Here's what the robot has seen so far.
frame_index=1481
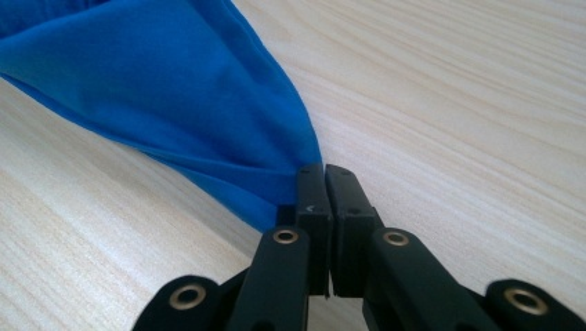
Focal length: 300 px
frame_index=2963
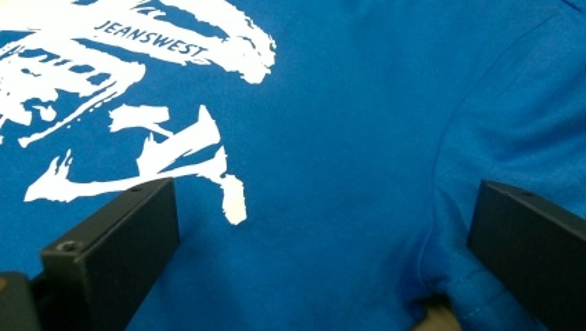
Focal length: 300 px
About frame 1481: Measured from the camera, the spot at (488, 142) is 5 inches away.
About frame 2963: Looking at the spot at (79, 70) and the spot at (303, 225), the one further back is the spot at (79, 70).
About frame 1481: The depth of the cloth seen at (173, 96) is 5 inches.
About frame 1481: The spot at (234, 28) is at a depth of 6 inches.
